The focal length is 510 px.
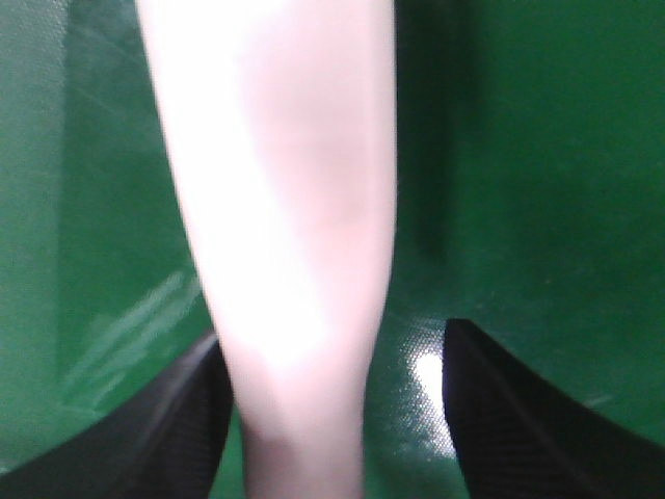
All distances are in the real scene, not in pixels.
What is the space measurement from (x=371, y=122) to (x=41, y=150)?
0.111 metres

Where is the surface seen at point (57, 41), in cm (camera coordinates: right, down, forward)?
(-7.3, -5.1, 13.8)

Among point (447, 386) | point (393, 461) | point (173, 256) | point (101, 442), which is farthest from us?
point (393, 461)

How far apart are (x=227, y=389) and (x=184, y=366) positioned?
0.84 inches

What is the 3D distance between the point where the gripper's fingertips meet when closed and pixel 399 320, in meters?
0.045

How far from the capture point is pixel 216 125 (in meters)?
0.083

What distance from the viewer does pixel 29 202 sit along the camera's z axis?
156 mm

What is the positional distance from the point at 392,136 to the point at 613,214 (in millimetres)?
83

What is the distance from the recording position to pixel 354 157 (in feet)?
0.285

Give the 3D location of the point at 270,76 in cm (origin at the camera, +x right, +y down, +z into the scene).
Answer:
(-1.0, -2.4, 8.0)

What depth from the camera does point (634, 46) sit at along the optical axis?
0.417 feet

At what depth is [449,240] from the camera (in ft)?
0.489

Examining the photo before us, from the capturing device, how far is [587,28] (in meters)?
0.127

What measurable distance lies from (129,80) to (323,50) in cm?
8.2

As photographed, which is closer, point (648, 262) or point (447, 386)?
point (447, 386)

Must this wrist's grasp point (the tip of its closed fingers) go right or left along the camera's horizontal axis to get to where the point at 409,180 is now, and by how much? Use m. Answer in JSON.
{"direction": "right", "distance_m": 0.021}

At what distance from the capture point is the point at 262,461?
103 millimetres

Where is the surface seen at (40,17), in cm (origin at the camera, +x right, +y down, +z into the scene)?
(-7.7, -5.7, 13.6)

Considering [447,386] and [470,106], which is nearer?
[447,386]

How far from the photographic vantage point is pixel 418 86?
5.26 inches

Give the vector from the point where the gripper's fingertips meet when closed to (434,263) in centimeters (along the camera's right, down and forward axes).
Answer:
(3.0, -2.1, 3.2)

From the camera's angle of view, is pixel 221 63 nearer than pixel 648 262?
Yes

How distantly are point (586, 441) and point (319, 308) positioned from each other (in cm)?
4.5

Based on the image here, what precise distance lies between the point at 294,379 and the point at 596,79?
0.104 metres

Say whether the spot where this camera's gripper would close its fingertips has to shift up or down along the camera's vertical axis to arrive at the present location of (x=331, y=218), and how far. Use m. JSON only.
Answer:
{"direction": "up", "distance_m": 0.032}

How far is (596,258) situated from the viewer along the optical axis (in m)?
0.147

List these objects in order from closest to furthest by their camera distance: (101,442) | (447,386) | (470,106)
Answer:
1. (101,442)
2. (447,386)
3. (470,106)
